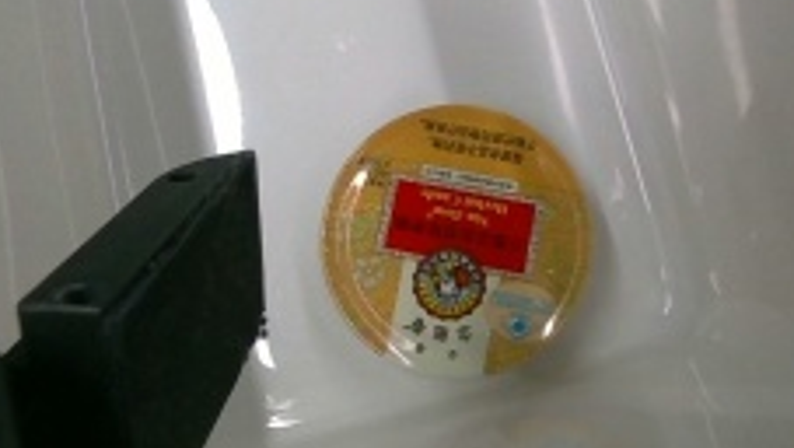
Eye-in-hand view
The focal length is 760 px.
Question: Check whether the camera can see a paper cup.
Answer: No.

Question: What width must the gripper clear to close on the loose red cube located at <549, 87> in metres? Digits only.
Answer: No loose red cube in this image.

